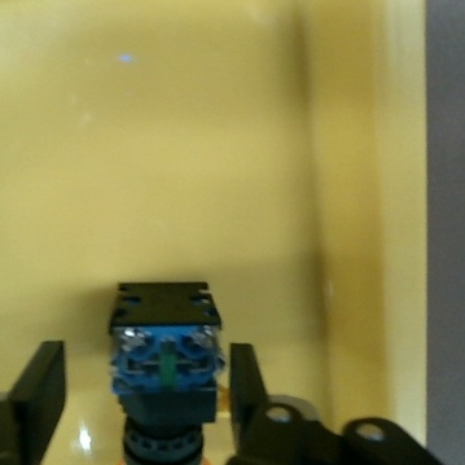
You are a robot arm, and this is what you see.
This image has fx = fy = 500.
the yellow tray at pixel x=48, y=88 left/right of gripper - Left
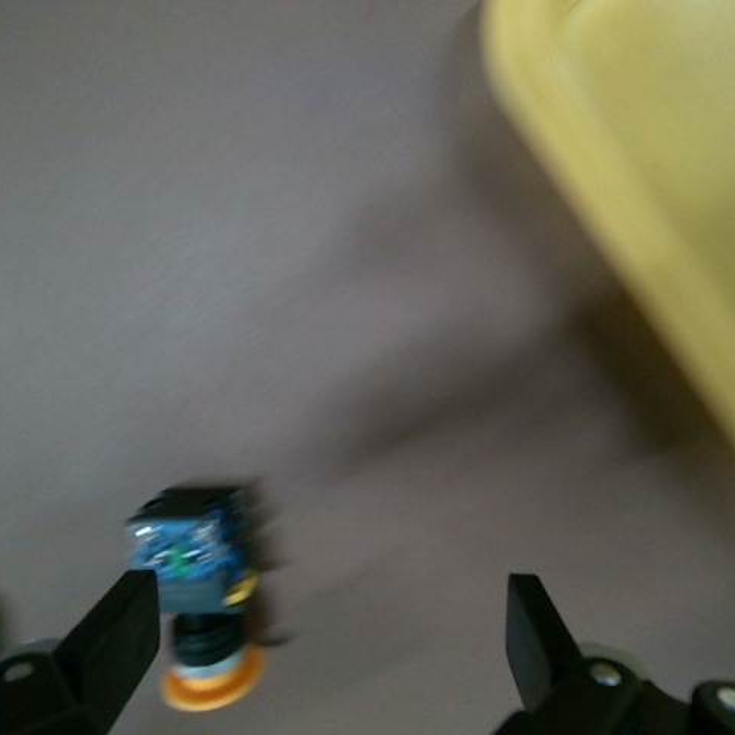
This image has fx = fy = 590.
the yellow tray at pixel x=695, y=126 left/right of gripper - Right
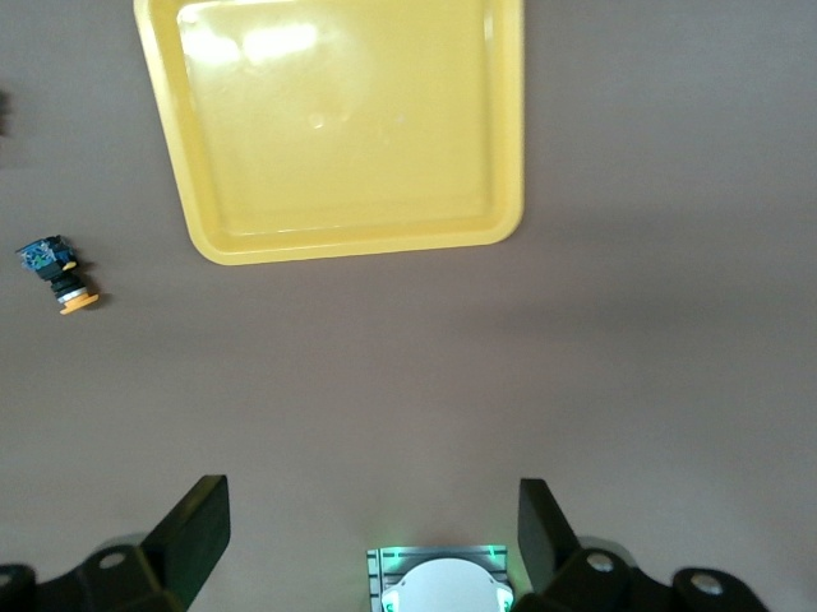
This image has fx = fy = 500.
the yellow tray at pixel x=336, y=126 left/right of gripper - Left
